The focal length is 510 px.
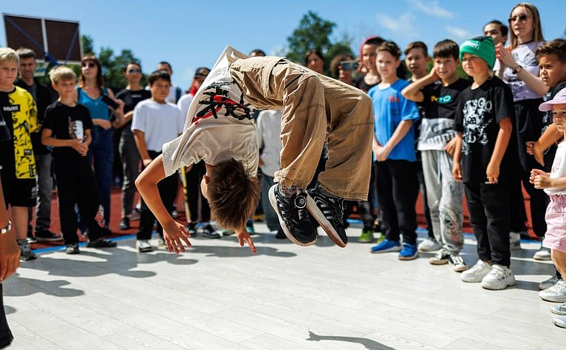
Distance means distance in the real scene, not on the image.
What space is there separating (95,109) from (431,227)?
416cm

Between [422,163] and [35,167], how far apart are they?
12.0ft

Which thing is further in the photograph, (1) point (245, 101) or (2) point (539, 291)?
(2) point (539, 291)

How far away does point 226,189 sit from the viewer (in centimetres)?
273

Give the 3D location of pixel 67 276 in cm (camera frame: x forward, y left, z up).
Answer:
(433, 183, -86)

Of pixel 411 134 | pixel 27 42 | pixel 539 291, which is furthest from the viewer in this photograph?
pixel 27 42

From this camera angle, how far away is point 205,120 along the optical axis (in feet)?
9.66

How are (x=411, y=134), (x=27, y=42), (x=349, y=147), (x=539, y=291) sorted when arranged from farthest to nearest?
1. (x=27, y=42)
2. (x=411, y=134)
3. (x=539, y=291)
4. (x=349, y=147)

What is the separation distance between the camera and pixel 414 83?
14.9 ft

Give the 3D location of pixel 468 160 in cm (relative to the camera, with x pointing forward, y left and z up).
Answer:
(393, -143, 11)

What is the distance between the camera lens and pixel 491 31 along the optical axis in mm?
5137

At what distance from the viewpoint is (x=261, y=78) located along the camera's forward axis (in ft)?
8.74

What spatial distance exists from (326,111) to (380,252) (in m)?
2.62

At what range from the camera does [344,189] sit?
270 centimetres

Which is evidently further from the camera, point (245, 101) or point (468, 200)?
point (468, 200)

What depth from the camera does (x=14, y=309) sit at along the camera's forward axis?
11.4ft

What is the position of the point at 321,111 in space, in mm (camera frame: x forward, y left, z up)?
(2477, -189, 309)

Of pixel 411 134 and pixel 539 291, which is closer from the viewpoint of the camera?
pixel 539 291

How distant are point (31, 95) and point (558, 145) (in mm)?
4643

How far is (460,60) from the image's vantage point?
4152mm

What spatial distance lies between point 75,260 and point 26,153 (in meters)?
1.11

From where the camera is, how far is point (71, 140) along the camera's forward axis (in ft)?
16.7

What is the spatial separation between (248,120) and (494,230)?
6.80ft
